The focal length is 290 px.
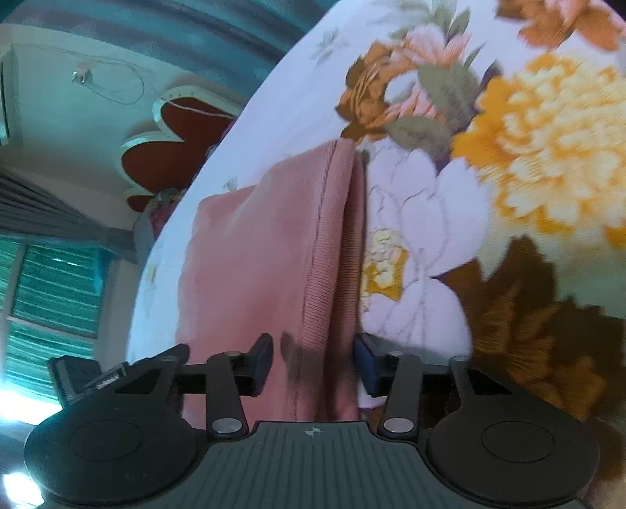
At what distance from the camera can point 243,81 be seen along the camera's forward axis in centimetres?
110.9

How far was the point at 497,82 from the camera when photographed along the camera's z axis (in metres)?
0.117

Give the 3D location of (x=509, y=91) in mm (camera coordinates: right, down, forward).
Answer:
(110, -100, 111)

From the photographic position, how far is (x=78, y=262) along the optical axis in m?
1.827

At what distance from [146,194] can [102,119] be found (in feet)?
2.498

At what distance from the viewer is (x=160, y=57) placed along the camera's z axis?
3.005ft

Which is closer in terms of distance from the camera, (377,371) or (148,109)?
(377,371)

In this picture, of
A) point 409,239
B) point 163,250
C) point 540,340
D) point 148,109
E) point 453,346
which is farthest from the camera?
point 148,109

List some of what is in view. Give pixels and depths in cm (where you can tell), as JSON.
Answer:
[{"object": "bedsheet", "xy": [527, 156], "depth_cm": 10.2}, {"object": "window", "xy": [51, 282]}]

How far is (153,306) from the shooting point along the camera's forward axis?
0.746m

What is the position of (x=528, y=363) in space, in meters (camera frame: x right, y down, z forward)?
(0.088, 0.038, 0.090)

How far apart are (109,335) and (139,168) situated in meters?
1.323

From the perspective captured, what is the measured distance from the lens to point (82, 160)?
5.186 ft

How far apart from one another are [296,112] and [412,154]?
195 millimetres

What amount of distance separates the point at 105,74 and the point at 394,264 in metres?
1.758

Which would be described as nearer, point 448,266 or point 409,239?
point 448,266

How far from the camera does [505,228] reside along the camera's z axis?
0.110m

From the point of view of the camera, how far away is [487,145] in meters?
0.123
